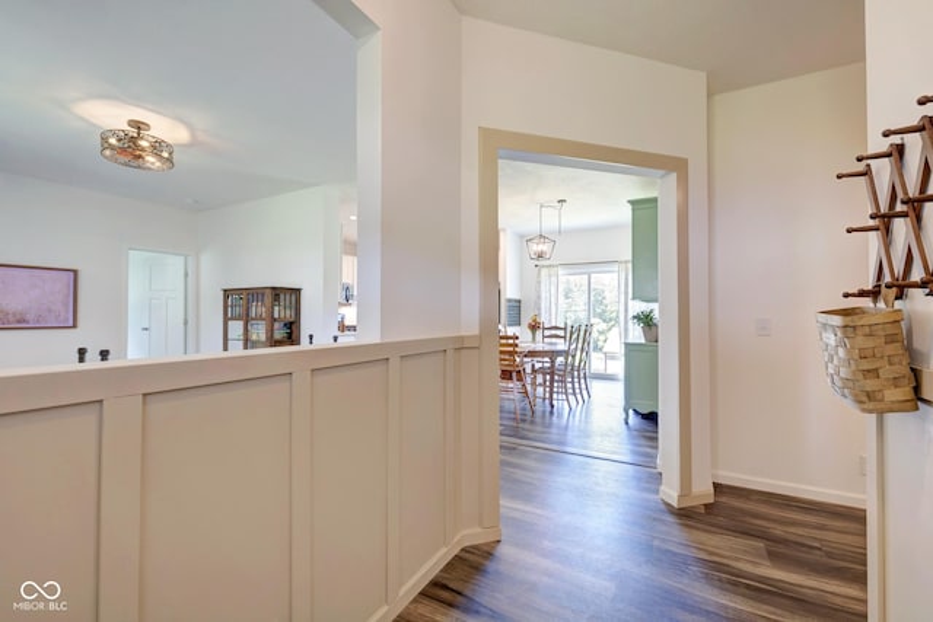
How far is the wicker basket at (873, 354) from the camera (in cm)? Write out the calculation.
Edges: (866, 306), (866, 414)
Physical span ≈ 25.9 cm
Span in the image = 414 − 306 = 108 px
Focal length ≈ 400 px
Depth = focal length × physical span ÷ span in the image = 400 × 25.9 ÷ 108 = 95.9 cm
